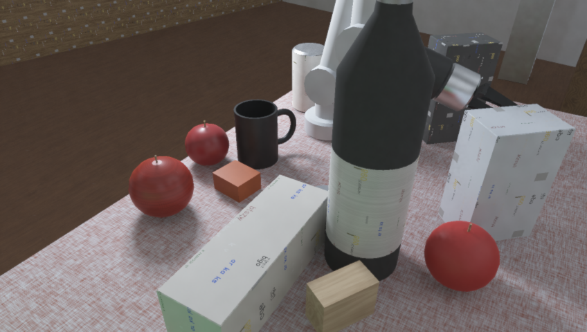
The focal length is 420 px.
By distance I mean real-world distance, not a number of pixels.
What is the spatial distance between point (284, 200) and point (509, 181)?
25.7 centimetres

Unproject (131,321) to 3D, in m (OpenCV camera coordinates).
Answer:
(-0.166, 0.160, 0.428)

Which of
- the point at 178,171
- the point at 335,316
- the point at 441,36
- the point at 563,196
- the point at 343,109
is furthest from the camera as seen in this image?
the point at 441,36

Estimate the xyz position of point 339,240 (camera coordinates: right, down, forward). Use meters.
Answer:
(0.050, 0.081, 0.454)

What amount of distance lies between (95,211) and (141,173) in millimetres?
1504

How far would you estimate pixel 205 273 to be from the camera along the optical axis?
39.0 centimetres

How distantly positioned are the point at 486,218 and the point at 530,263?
0.074 metres

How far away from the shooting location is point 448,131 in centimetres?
72.2

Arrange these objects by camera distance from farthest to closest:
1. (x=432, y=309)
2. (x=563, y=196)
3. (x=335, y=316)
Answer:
(x=563, y=196) > (x=432, y=309) > (x=335, y=316)

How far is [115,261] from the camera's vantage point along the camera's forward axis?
0.498 metres

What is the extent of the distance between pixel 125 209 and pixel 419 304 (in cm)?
39.9

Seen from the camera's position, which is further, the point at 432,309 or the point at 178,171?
the point at 178,171

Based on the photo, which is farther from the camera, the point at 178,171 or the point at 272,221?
the point at 178,171

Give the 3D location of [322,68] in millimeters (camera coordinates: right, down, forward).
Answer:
(46, -156, 672)

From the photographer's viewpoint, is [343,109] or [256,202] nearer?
[343,109]

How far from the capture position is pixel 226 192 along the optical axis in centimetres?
60.2

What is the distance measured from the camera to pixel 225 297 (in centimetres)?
36.8

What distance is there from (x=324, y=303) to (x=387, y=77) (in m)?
0.212

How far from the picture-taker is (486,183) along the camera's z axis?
18.47 inches

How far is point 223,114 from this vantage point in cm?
264.7

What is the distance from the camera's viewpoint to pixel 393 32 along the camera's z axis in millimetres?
338

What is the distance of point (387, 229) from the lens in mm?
430

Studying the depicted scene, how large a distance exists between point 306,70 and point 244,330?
51.2cm
